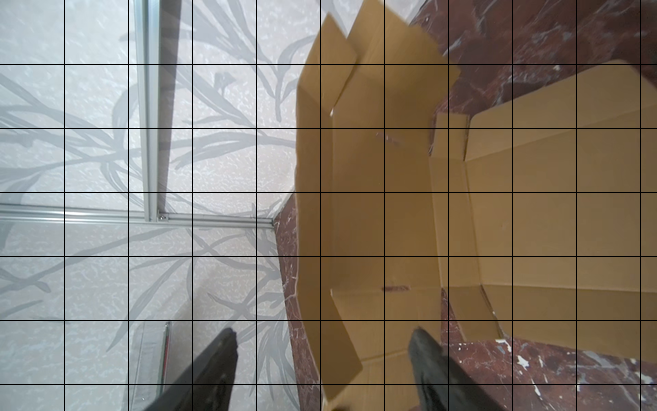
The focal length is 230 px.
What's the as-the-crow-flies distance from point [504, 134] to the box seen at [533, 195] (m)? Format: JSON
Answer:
{"answer_m": 0.072}
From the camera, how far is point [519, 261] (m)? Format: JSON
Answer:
{"answer_m": 0.243}
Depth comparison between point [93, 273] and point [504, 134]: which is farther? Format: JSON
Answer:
{"answer": "point [93, 273]"}
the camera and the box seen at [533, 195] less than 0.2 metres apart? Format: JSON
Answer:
{"answer": false}
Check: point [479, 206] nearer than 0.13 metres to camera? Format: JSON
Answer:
{"answer": false}
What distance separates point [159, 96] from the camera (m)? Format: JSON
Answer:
{"answer_m": 0.423}
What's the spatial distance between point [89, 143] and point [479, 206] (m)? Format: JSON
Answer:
{"answer_m": 0.740}
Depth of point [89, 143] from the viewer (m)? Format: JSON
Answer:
{"answer_m": 0.504}
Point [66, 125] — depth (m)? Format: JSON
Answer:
{"answer_m": 0.462}
